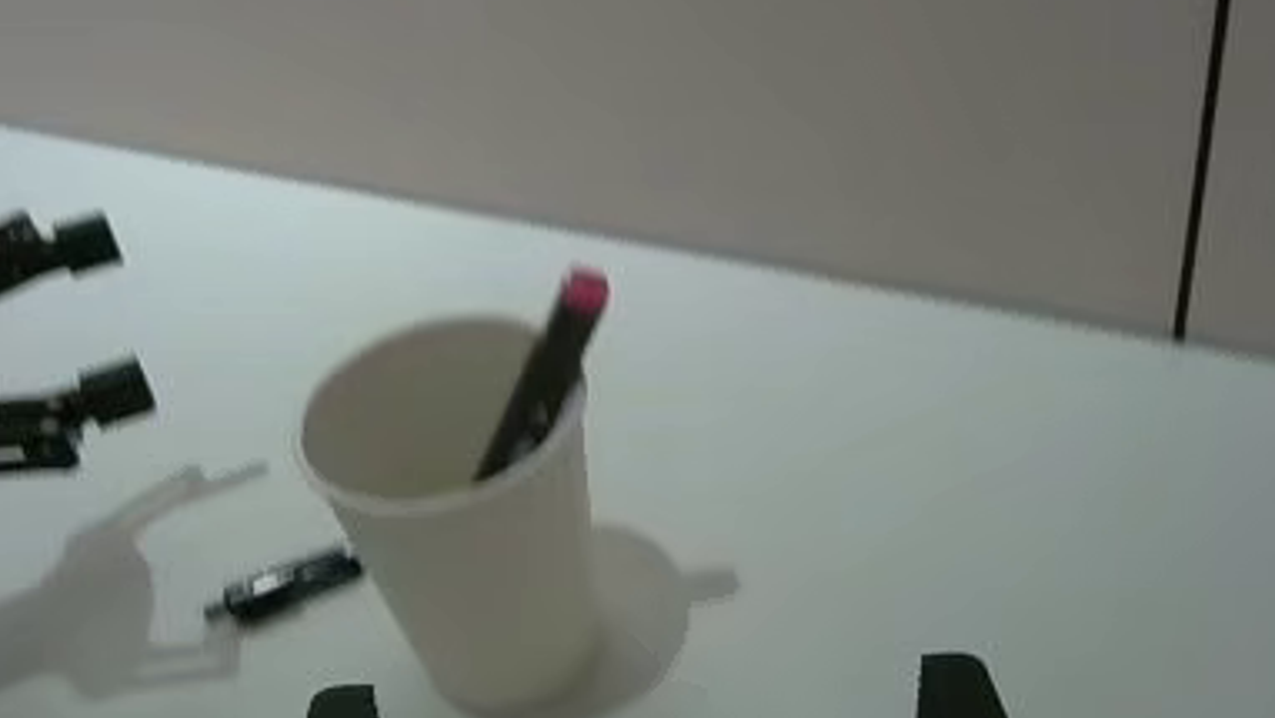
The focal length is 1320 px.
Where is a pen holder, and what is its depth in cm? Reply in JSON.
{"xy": [475, 562], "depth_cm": 37.8}
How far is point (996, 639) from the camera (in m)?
0.443
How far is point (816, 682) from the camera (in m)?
0.439
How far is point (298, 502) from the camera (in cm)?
54.6
